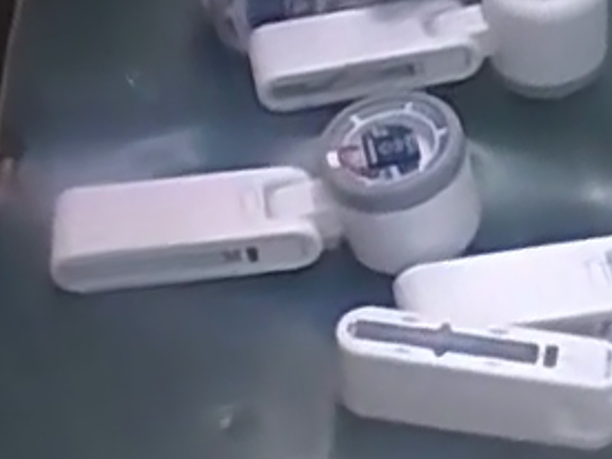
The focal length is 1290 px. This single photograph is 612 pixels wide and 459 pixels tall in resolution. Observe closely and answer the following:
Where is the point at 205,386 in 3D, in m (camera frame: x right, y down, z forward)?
(-0.036, 0.057, 0.475)

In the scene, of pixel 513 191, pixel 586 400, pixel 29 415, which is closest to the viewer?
pixel 586 400

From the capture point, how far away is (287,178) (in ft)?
1.684

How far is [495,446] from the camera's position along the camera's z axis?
0.454 metres

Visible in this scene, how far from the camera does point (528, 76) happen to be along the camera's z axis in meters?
0.581

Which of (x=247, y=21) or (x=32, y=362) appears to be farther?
(x=247, y=21)

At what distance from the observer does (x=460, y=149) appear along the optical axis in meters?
0.492

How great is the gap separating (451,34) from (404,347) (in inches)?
6.94

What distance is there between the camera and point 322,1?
0.578 m

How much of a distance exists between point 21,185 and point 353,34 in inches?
6.06

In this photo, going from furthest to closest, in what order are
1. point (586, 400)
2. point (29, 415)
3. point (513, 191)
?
point (513, 191)
point (29, 415)
point (586, 400)

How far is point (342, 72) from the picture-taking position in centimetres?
55.3

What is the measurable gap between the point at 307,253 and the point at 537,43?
14.9 centimetres

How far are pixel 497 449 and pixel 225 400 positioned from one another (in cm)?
9.9

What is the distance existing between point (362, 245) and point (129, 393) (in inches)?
4.04

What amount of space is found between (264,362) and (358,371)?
0.037m

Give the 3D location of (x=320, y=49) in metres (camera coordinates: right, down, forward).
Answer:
(0.006, -0.077, 0.559)

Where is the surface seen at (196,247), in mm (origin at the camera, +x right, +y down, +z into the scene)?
(-41, 7, 497)

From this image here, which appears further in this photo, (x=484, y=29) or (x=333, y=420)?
(x=484, y=29)

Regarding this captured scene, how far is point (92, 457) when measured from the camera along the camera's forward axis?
473mm

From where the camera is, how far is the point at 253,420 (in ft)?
1.525

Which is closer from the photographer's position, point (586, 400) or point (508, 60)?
point (586, 400)

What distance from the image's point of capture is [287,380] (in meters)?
0.469
